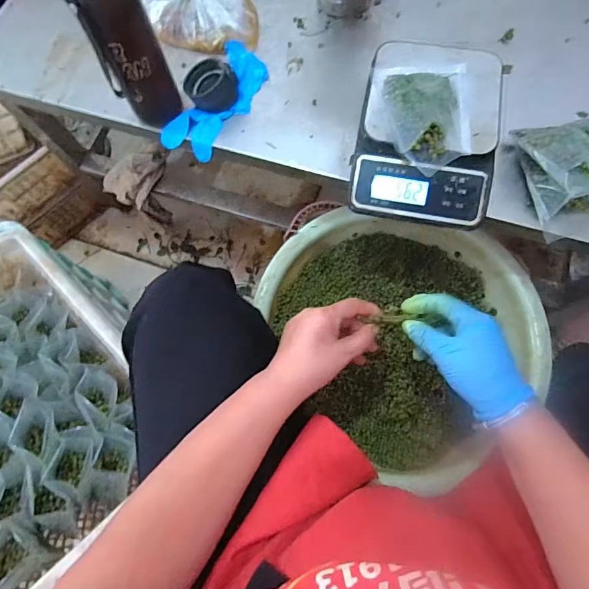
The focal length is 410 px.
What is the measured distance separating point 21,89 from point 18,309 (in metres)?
0.316

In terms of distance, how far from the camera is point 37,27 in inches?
22.49

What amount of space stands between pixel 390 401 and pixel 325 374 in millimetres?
191

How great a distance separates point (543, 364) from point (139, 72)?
1.942 ft

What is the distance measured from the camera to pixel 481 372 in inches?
14.26

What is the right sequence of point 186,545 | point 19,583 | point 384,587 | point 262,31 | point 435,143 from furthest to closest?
point 262,31 → point 19,583 → point 435,143 → point 186,545 → point 384,587

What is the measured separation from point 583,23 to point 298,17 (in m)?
0.385

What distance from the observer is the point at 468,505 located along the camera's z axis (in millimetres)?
435

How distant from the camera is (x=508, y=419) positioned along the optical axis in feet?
1.118

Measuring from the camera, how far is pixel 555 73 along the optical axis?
0.510 m

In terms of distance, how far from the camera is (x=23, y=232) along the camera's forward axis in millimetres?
651

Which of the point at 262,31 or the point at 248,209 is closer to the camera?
the point at 262,31

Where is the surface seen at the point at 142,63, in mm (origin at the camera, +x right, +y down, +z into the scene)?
(-164, -249, 433)

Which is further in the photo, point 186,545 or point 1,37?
point 1,37

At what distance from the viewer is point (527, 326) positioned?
0.543m

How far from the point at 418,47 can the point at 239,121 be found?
233 mm

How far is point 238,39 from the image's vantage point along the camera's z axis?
1.742 feet

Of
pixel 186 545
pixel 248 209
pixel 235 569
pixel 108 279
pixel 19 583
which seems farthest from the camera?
pixel 108 279

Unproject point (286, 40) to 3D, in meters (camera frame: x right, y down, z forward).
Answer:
(-0.011, -0.349, 0.546)

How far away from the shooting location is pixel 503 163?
490 millimetres

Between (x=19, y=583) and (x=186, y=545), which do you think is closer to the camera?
(x=186, y=545)

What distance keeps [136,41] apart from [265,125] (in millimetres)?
167

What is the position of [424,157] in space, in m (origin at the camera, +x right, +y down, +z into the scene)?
(0.139, -0.146, 0.430)
